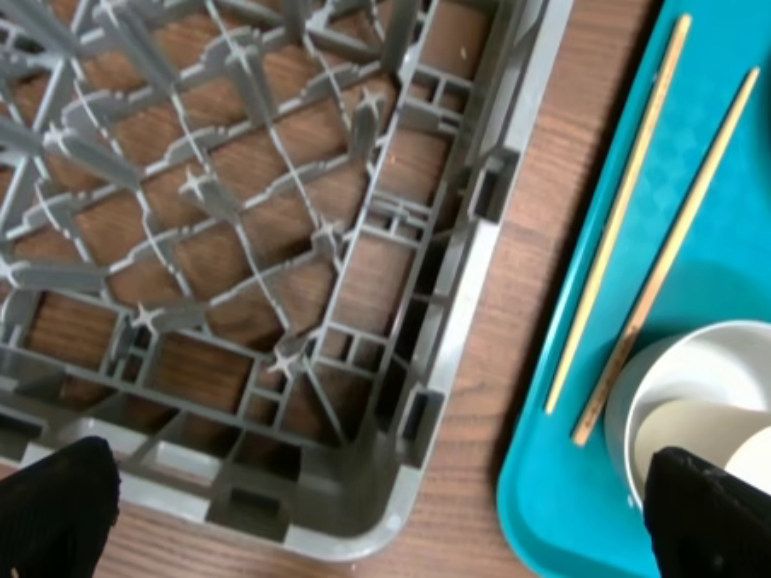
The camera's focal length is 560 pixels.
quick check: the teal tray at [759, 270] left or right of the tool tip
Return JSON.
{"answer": "right"}
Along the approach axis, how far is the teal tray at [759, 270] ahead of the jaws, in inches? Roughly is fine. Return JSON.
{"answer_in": 9}
